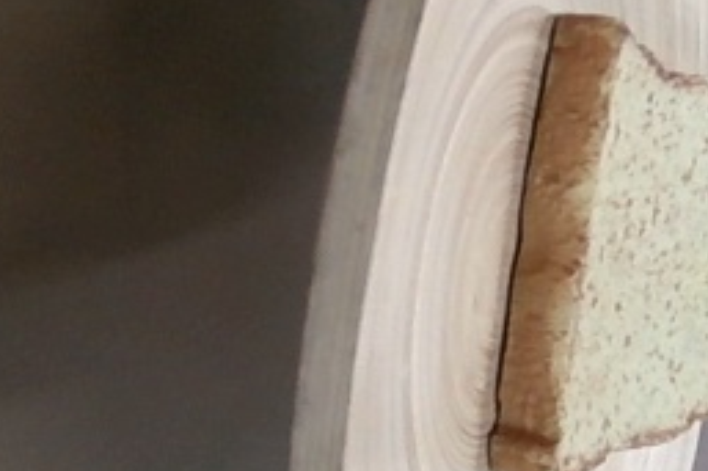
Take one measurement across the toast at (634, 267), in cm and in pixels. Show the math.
Actual size: about 10.3 cm
Endpoints: (606, 459), (665, 67)
Apparent size = sqrt((665 - 606)^2 + (459 - 67)^2) = 396 px
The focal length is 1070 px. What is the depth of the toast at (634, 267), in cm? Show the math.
Distance = focal length * actual size / apparent size = 1070 * 10.3 / 396 = 27.8 cm
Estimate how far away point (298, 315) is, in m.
0.329
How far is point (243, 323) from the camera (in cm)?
30.8
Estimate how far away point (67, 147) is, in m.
0.241
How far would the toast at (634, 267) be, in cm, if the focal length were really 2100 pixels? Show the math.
Distance = focal length * actual size / apparent size = 2100 * 10.3 / 396 = 54.6 cm
